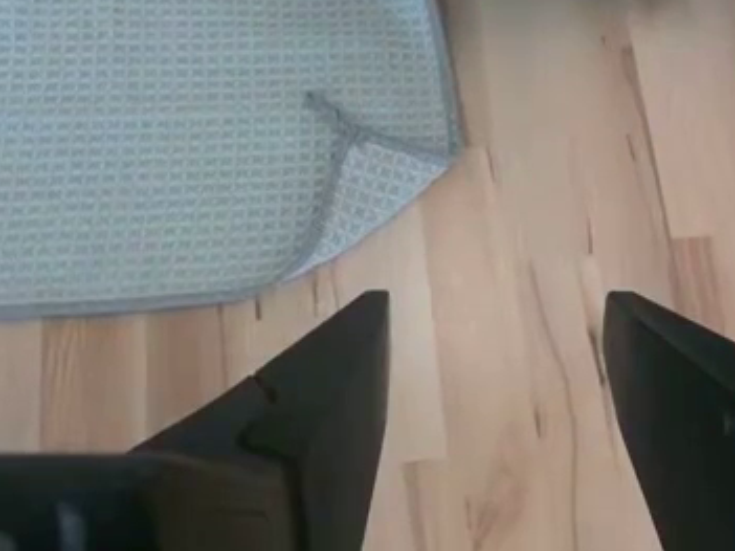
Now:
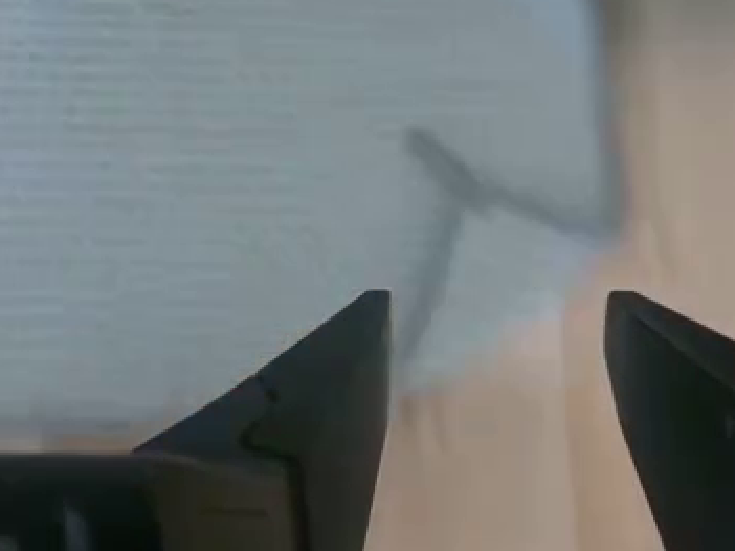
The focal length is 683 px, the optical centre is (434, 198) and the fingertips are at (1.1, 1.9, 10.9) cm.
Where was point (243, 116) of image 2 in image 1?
[181, 85]
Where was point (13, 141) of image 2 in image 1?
[5, 110]
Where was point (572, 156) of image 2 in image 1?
[423, 104]
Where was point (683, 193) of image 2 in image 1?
[505, 128]
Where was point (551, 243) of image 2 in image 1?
[410, 164]
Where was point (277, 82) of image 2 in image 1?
[205, 61]
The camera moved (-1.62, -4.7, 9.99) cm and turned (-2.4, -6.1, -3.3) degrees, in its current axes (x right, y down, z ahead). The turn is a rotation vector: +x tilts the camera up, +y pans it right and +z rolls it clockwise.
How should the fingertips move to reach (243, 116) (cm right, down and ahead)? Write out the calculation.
In image 1: (181, 85)
Lens distortion: small
Corrected for the turn = (181, 85) rotated by (2.4, 6.1, 3.3) degrees = (267, 48)
Disparity in y = 48 − 116 = -68 px
Pixels from centre = 48 − 198 = -150 px
Depth = (focal length × move down − pixels from centre × move ahead) / disparity = (683 × (-4.7) − (-150) × 9.99) / (-68) = (-3210.1 − (-1498.5)) / (-68) = -1711.6 / (-68) = 25.2 cm
Right of the camera = (x − centre x) × depth / focal length = (243 − 434) × 25.2 / 683 = -7.0 cm
Down from the camera = (y − centre y) × depth / focal length = (116 − 198) × 25.2 / 683 = -3.0 cm
From the fingertips = (right, down, depth) − fingertips = (-7.0, -3.0, 25.2) − (1.1, 1.9, 10.9) = (-8.1, -4.9, 14.3) cm
Between the fingers? no
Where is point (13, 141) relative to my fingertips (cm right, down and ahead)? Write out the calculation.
In image 1: (5, 110)
Lens distortion: small
Corrected for the turn = (5, 110) rotated by (2.4, 6.1, 3.3) degrees = (104, 65)
Disparity in x = 104 − 13 = 91 px
Pixels from centre = 104 − 434 = -330 px
Depth = (focal length × move right − pixels from centre × move ahead) / disparity = (683 × (-1.62) − (-330) × 9.99) / 91 = (-1106.46 − (-3296.7)) / 91 = 2190.24 / 91 = 24.1 cm
Right of the camera ≈ -15.0 cm
Down from the camera ≈ -2.1 cm
From the fingertips = (right, down, depth) − fingertips = (-15.0, -2.1, 24.1) − (1.1, 1.9, 10.9) = (-16.1, -4.0, 13.2) cm
Between the fingers? no
